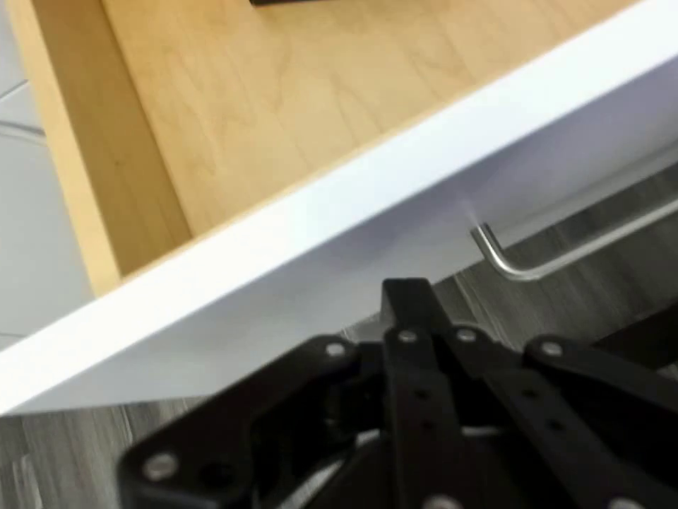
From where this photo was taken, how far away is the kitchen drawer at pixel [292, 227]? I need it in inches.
6.0 in
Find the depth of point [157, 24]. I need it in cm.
30.4 cm
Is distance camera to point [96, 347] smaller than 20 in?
yes
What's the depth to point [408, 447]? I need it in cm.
8.2 cm
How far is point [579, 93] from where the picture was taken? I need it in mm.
144 mm
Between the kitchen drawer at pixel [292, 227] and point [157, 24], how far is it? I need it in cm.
22.2 cm
